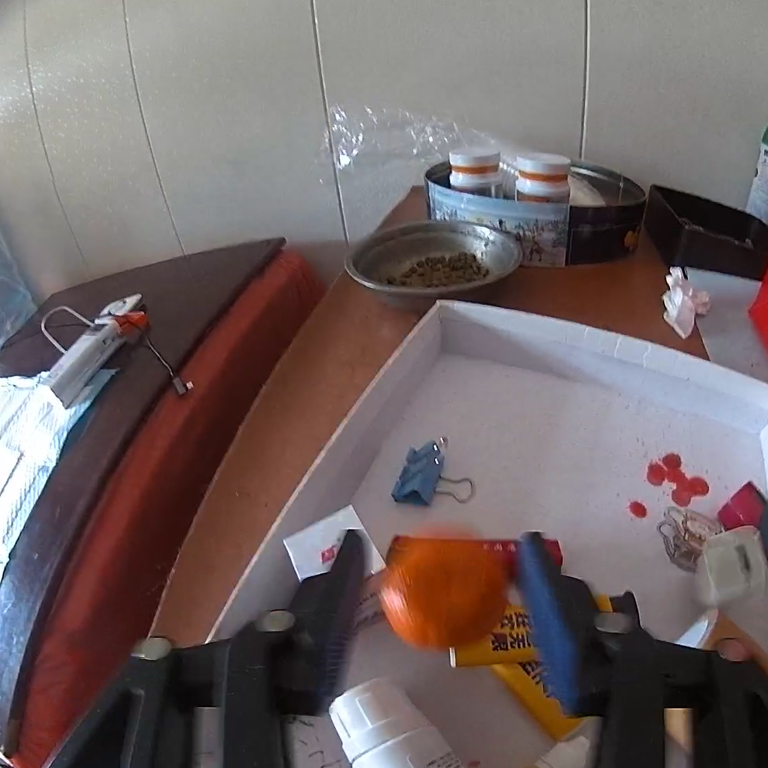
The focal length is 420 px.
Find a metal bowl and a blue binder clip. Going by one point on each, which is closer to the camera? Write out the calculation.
Metal bowl: pixel (436, 266), depth ≈ 38.1 cm
Blue binder clip: pixel (423, 468), depth ≈ 22.0 cm
Comparison: 22.0 < 38.1
Answer: blue binder clip
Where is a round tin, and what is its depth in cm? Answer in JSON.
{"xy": [536, 208], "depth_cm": 33.8}
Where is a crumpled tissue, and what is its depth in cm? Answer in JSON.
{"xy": [683, 307], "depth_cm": 30.8}
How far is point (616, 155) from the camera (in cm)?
48.3
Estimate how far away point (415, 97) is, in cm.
46.6
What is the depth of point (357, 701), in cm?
12.9
